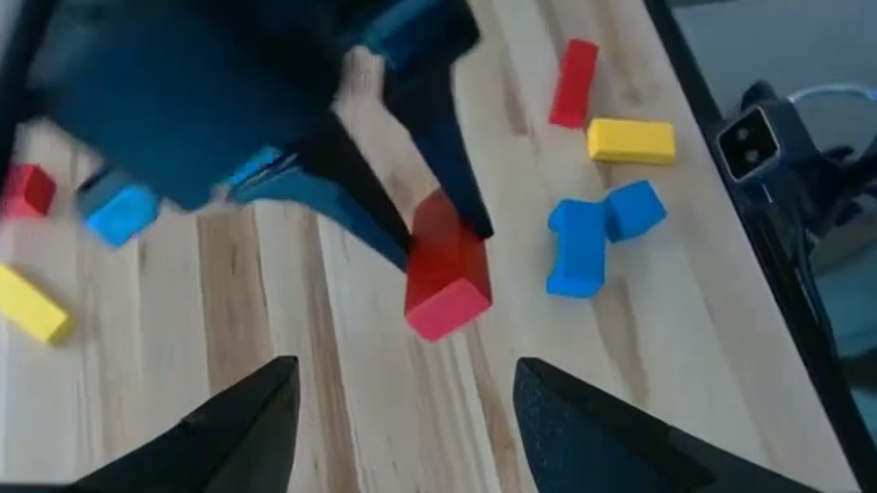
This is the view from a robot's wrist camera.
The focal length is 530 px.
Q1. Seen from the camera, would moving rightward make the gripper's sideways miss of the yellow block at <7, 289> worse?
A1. yes

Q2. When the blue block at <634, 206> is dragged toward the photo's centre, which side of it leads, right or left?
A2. left

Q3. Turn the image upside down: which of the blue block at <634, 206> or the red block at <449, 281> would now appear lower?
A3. the blue block

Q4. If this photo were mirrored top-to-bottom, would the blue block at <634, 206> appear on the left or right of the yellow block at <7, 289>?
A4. right

